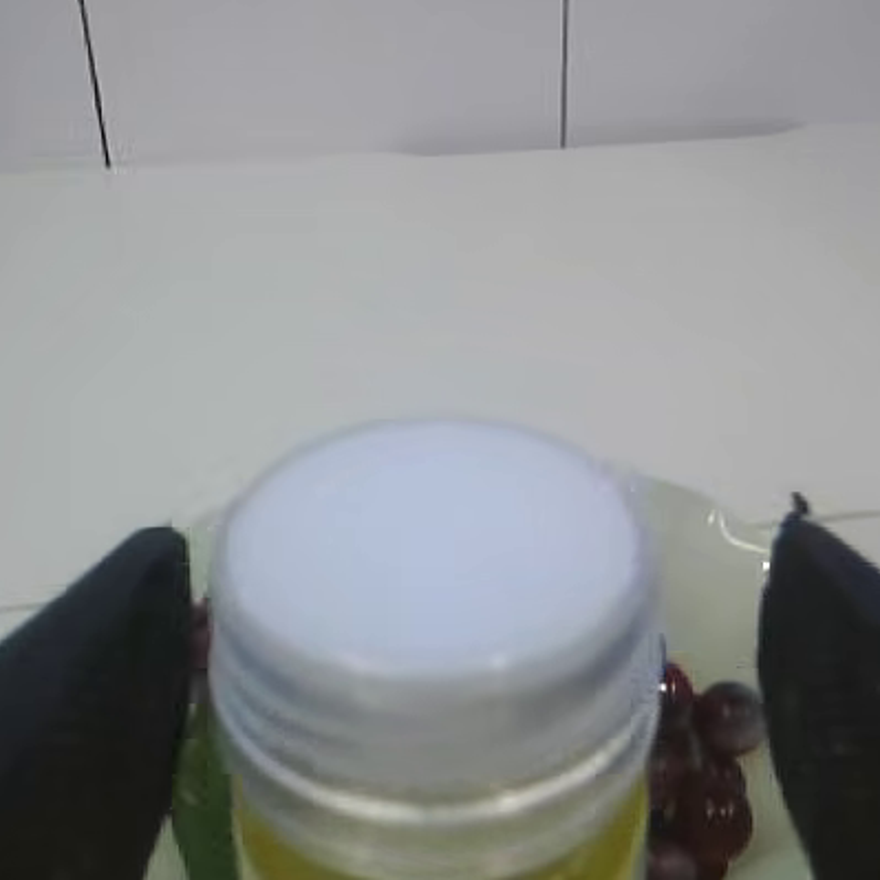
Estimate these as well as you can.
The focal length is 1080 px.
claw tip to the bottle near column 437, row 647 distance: 4 centimeters.
